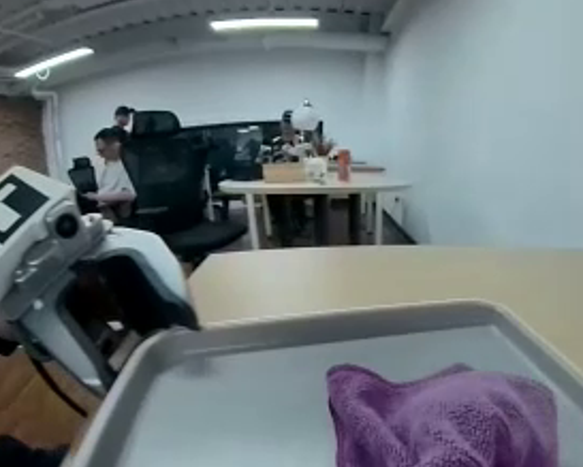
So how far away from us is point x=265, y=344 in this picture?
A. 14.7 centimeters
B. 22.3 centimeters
B.
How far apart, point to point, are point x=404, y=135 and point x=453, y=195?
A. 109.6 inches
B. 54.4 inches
B.
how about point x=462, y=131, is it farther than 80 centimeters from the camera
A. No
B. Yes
B.
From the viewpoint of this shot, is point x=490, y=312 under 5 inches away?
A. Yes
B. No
B.
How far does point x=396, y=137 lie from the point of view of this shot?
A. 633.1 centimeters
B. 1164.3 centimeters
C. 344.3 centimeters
C.
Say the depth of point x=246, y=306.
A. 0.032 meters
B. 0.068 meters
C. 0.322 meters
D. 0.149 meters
C.
